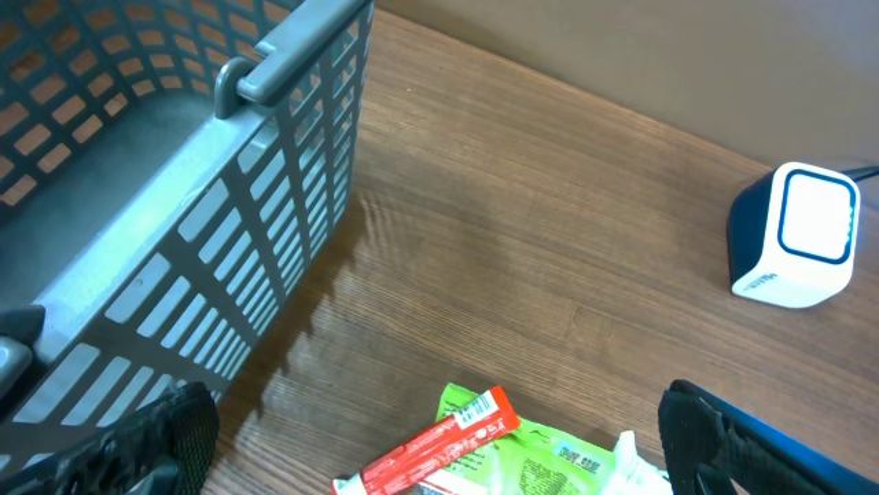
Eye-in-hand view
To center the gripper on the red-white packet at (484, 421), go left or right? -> right
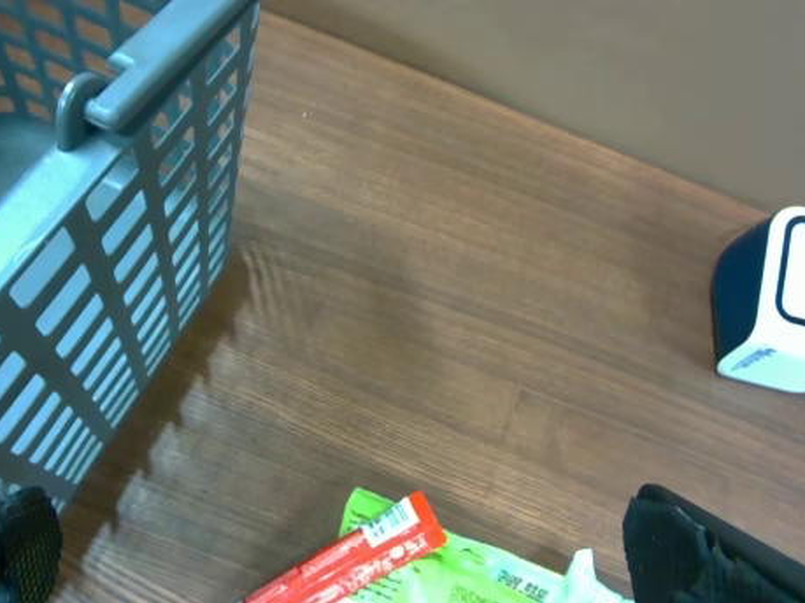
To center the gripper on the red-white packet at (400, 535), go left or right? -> right
